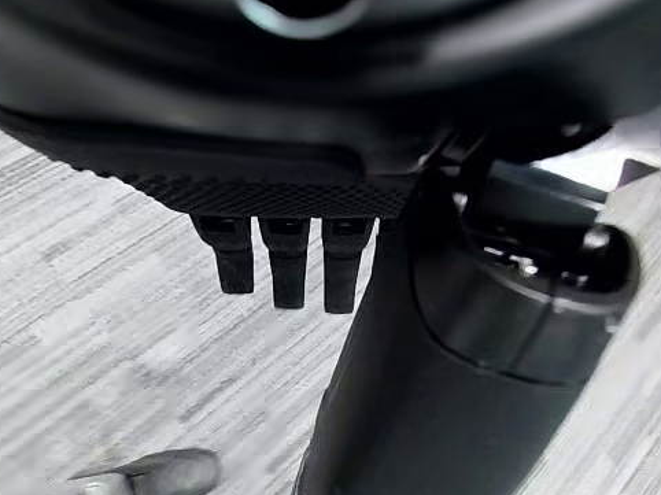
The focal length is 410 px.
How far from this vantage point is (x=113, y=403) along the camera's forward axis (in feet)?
1.671

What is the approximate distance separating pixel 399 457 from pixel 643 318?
95.5cm

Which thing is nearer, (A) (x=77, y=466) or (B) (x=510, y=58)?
(B) (x=510, y=58)

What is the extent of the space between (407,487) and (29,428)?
23.23 inches

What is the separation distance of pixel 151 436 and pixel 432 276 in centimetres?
56.8

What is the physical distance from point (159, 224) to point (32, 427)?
299 millimetres

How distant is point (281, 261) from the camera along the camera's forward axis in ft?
0.555

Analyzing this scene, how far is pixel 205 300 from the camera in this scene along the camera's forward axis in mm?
580

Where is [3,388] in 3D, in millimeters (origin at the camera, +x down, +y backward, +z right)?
(171, -487, -397)

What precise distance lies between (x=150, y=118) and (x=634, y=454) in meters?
0.945

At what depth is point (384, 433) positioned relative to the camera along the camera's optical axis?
5.9 cm

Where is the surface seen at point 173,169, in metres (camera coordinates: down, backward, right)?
(-0.011, -0.062, -0.023)

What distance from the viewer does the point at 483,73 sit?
0.047 meters

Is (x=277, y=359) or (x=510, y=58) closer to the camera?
(x=510, y=58)

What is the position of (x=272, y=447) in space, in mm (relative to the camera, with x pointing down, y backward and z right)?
(276, -544, -80)

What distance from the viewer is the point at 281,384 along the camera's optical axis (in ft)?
1.885

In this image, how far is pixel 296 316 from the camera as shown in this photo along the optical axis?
612mm

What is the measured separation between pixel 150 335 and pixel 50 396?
134mm

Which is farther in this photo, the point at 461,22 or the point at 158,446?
the point at 158,446

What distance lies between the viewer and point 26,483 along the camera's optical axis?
45.5 centimetres

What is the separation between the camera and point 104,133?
0.182 feet
